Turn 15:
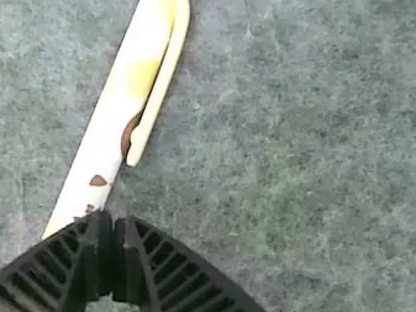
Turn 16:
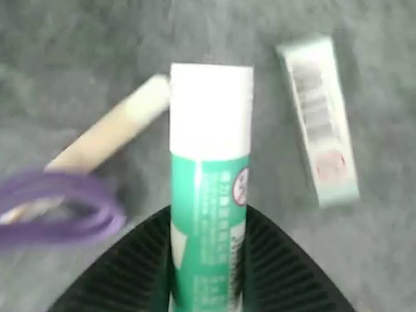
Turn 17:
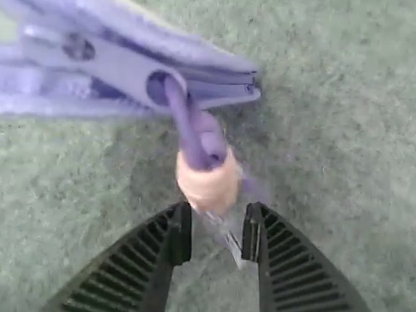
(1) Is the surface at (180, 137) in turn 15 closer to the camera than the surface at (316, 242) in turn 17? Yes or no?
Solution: yes
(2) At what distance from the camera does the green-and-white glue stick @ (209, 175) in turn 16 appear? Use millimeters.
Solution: 98 millimetres
